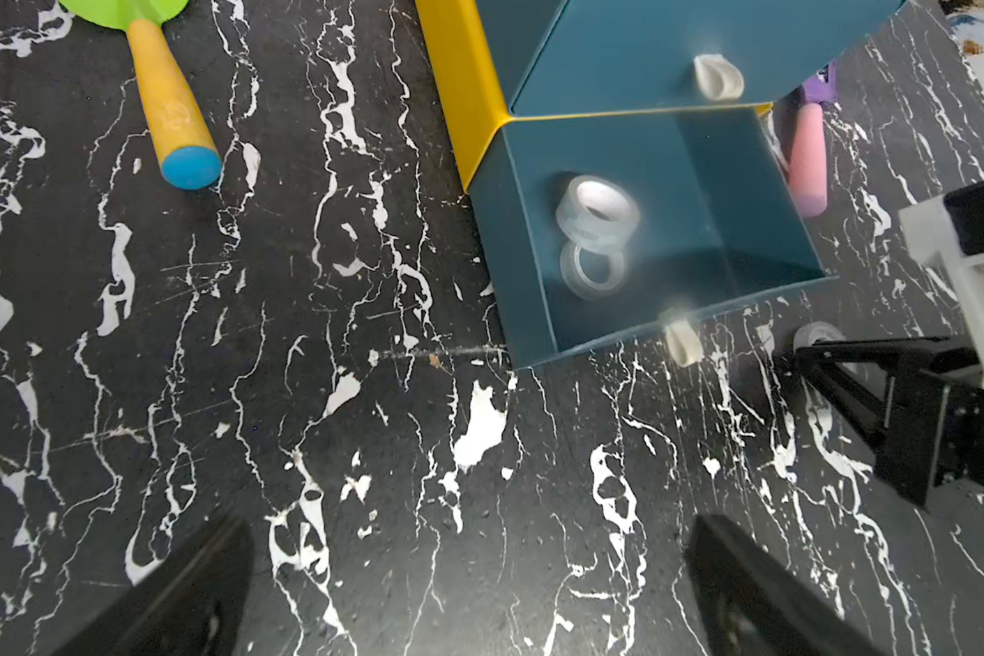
Operator: How far ahead of the fingertips, in the direction they point, is the bottom drawer at (719, 248) in centimeters?
Robot: 24.0cm
